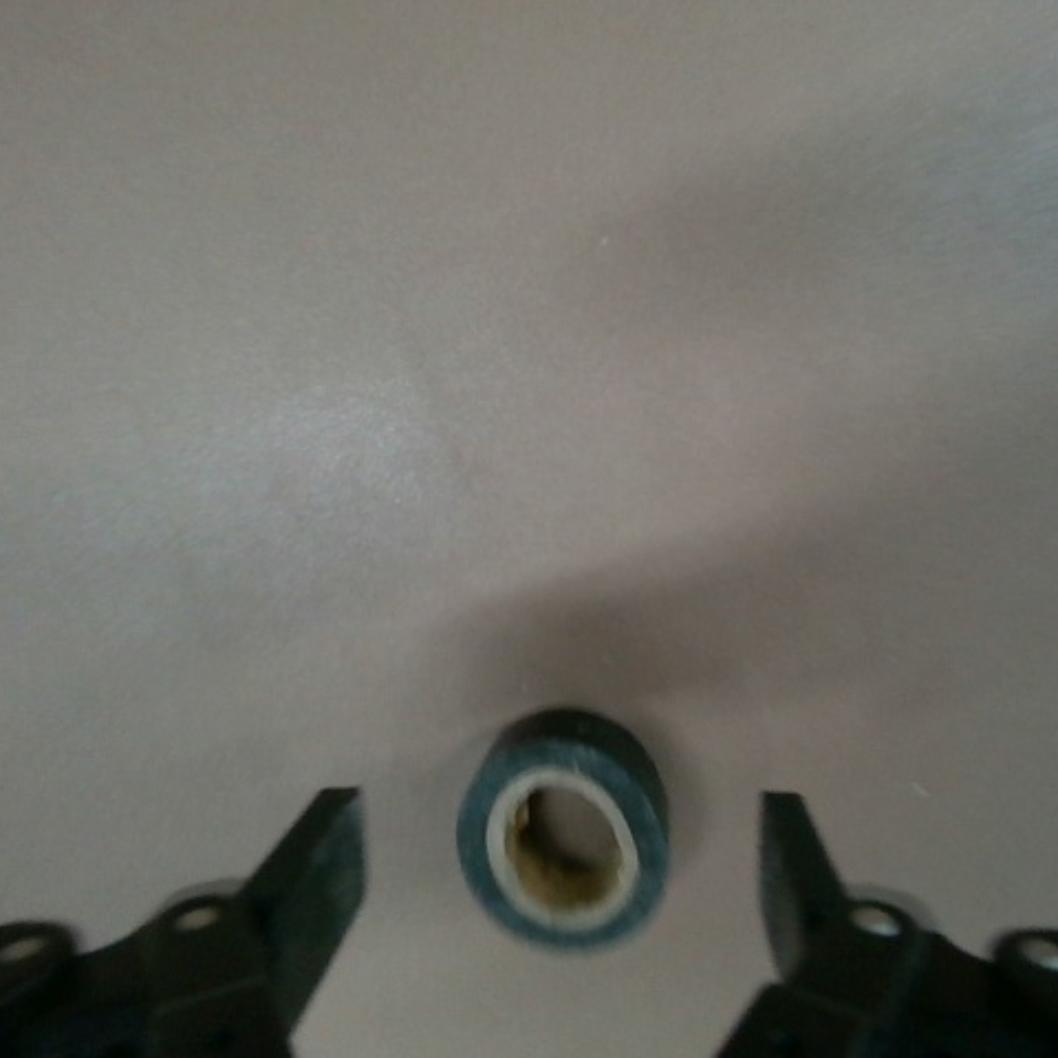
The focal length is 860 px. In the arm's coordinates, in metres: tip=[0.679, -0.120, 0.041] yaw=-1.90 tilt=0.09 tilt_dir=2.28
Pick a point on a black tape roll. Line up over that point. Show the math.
Black tape roll: pixel (565, 829)
Where the gripper would land: (572, 798)
Error right in the image ≈ -0.003 m
Error up in the image ≈ -0.018 m
Image right, in the arm's axes = (cos(yaw), sin(yaw)) = (cos(-1.90), sin(-1.90)) = (-0.323, -0.946)
Image up, in the arm's axes = (-sin(yaw), cos(yaw)) = (0.946, -0.323)
Move = error right · image right + error up · image up = -0.003 · (-0.323, -0.946) + (-0.018) · (0.946, -0.323) = (-0.016, 0.009) m
Target = tip + move = (0.679, -0.120) + (-0.016, 0.009) = (0.663, -0.111) m
Length of the move = √((-0.016)² + 0.009²) = 0.018 m
Already lined up (within 0.02 m)? 0.018 < 0.02, so yes
